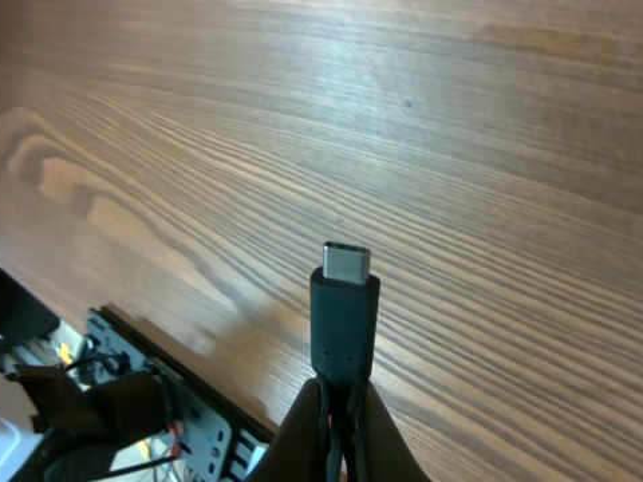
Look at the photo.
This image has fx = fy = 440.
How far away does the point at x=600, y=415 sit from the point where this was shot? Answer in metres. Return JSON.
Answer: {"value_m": 0.252}
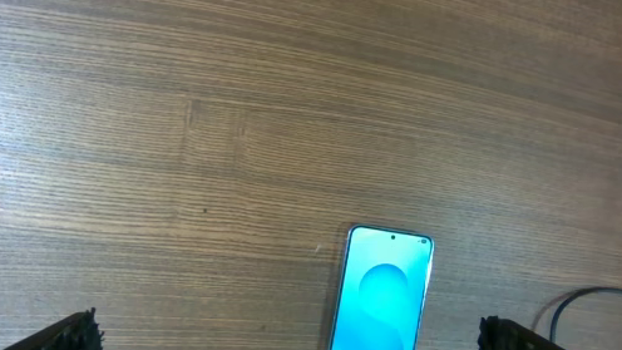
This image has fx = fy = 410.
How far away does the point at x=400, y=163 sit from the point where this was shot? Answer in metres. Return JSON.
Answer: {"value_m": 0.320}
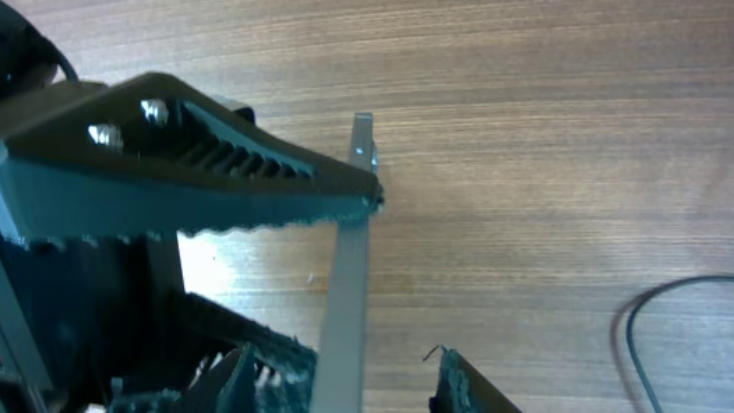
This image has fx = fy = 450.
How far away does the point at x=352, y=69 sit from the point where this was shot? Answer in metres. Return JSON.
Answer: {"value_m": 0.406}
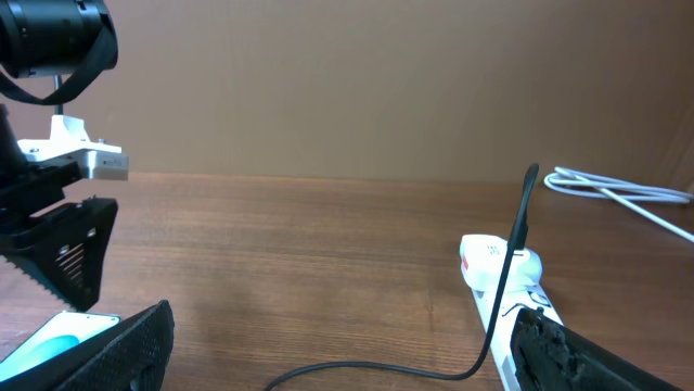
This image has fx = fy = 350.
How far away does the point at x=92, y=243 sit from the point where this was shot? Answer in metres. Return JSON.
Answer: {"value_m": 0.239}
